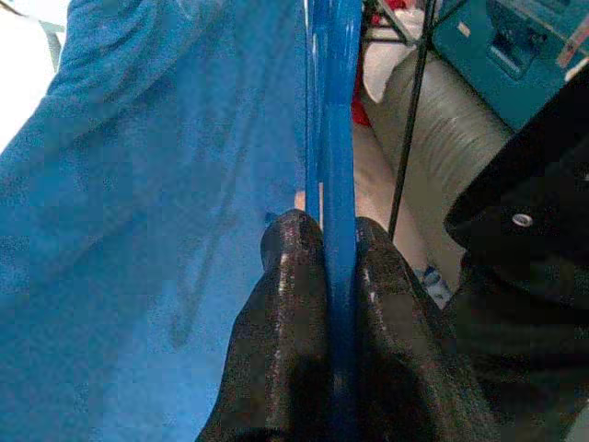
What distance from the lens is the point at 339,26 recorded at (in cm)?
8.1

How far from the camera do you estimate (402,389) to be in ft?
0.182

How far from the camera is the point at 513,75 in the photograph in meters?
0.677

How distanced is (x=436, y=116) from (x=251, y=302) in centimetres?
84.6

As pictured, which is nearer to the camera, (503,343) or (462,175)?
(503,343)

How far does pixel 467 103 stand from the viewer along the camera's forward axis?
0.776 meters

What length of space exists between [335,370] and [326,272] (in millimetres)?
18

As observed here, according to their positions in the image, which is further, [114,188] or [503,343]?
[503,343]

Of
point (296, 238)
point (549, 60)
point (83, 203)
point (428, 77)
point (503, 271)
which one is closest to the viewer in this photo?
point (296, 238)

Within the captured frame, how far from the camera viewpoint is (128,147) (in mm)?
170

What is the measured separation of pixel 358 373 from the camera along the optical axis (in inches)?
2.51

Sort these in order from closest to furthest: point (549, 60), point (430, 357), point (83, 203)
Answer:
point (430, 357) < point (83, 203) < point (549, 60)

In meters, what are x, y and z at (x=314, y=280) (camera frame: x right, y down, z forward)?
(0.004, 0.012, 0.070)

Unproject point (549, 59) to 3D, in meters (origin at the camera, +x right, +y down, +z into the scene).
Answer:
(0.413, -0.252, 0.602)

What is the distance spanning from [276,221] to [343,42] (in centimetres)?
4.3

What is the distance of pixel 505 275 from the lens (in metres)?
0.308

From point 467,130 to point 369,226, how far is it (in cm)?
77.5

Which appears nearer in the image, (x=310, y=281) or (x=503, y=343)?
(x=310, y=281)

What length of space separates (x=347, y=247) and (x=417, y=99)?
79.0 centimetres

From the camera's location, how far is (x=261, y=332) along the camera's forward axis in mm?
60

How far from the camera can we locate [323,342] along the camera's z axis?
2.41 inches

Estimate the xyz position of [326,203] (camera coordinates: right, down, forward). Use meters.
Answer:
(0.007, -0.003, 0.078)

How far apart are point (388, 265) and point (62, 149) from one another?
133 millimetres
